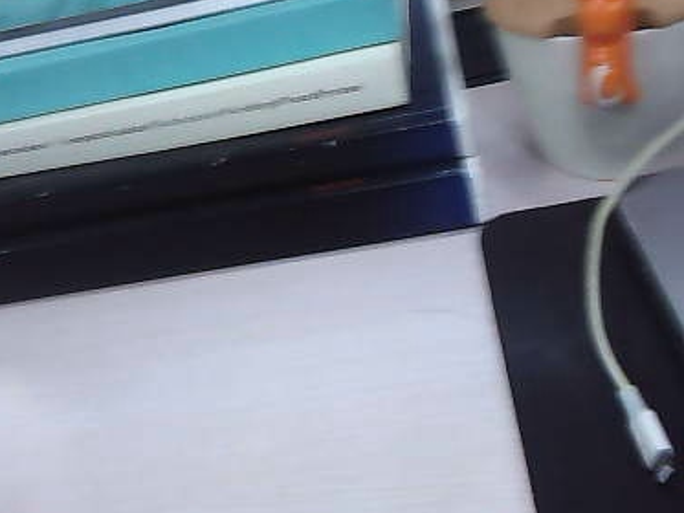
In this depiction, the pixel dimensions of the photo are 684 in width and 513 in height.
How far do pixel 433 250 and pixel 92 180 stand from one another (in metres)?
0.158

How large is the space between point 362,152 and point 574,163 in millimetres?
96

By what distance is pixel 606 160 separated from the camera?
357mm

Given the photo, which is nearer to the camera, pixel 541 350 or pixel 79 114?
pixel 541 350

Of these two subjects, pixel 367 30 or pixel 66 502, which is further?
pixel 367 30

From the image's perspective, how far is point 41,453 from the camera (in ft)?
1.026

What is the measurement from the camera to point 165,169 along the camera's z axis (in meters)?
0.374

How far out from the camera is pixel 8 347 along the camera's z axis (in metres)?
0.370

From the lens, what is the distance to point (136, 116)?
0.376 metres

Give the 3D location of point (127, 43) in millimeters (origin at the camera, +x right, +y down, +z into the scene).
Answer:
(-95, -94, 367)

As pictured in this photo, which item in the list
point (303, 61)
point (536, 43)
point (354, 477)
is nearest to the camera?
point (354, 477)

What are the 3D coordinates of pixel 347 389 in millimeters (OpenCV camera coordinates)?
(2, 48, 304)

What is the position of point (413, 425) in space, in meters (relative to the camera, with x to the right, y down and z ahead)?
(0.024, 0.057, 0.284)

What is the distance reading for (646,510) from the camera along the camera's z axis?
0.237m

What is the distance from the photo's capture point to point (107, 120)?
1.238 ft

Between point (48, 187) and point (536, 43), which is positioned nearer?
point (536, 43)

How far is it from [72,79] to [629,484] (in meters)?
0.282

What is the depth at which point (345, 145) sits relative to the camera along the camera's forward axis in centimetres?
35.7

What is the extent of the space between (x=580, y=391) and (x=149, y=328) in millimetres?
182

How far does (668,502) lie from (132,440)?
7.18 inches

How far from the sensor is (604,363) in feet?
0.922

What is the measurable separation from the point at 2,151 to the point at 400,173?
18.6cm

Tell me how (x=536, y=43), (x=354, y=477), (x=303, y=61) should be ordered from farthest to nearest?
(x=303, y=61), (x=536, y=43), (x=354, y=477)
